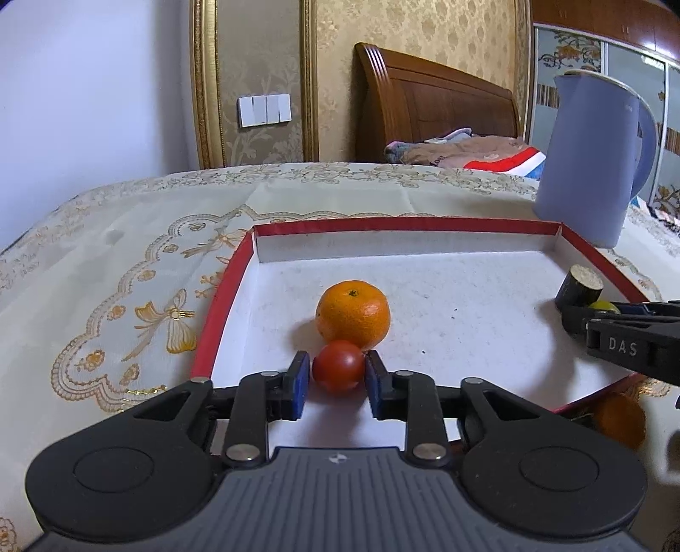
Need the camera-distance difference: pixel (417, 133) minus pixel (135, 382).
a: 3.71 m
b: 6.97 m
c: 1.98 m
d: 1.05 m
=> d
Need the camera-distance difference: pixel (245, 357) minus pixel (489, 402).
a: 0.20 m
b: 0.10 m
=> b
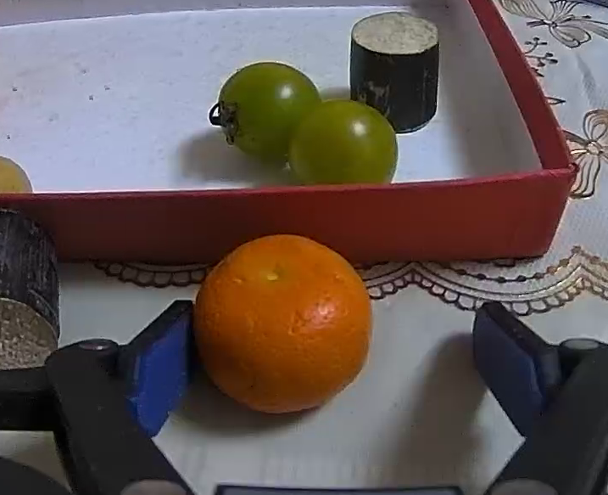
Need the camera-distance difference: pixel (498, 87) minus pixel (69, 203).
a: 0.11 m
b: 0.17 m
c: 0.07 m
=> c
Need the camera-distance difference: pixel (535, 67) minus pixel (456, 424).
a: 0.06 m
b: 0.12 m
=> b
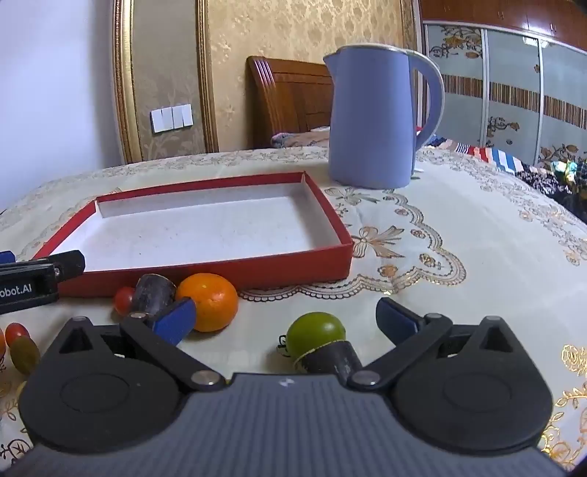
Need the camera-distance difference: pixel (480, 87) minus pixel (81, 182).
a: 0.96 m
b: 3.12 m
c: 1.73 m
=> c
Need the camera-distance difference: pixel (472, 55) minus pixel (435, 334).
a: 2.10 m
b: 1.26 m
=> a
